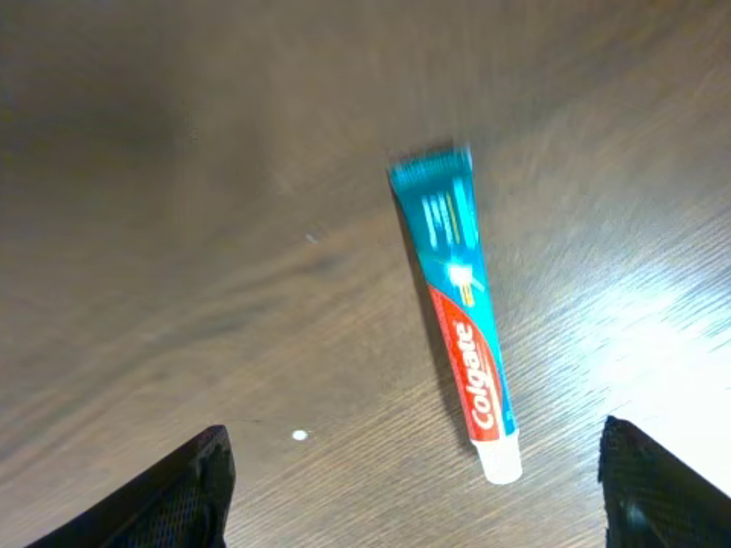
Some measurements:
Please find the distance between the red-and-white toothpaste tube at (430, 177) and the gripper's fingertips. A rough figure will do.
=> 14 centimetres, roughly.
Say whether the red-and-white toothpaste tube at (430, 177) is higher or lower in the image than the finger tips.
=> In the image, the red-and-white toothpaste tube at (430, 177) appears higher than the finger tips.
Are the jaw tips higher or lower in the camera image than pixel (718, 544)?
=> The jaw tips are higher in the camera image.
